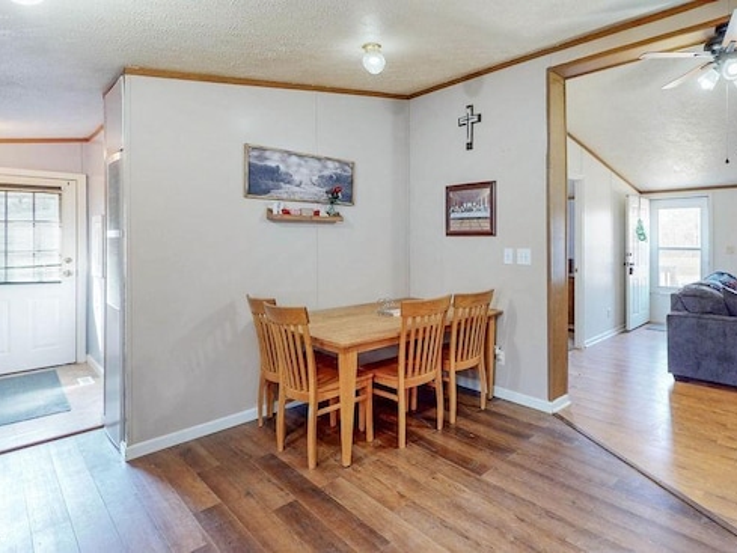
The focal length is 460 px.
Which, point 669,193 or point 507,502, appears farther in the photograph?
point 669,193

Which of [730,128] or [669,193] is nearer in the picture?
[730,128]

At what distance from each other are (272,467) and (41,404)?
2366mm

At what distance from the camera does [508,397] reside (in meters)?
3.46

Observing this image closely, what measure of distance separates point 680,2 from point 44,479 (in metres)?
4.29

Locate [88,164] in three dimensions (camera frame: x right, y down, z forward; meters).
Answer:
(-2.88, -1.16, 5.04)

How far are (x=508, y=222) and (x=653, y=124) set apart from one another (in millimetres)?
2310

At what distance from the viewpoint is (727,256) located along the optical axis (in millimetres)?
5941

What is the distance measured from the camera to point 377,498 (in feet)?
7.45

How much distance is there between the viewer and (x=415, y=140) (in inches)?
158

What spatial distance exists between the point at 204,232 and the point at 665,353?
4.91m

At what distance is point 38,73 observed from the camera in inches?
113

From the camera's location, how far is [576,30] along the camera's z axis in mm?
2673

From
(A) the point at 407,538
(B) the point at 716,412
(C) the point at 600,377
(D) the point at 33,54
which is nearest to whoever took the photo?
(A) the point at 407,538

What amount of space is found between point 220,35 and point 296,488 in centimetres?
240

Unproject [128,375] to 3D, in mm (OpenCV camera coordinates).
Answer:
(-1412, 592, 2871)

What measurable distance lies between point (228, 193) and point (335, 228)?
85cm

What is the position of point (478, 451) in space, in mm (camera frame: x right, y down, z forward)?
(664, 1046, 2699)

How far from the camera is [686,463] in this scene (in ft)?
7.98

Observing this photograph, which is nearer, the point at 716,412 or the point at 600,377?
the point at 716,412

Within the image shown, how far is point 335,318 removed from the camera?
3.29m

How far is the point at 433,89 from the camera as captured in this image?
381 cm

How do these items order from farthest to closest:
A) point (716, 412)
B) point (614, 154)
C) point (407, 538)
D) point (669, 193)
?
point (669, 193), point (614, 154), point (716, 412), point (407, 538)
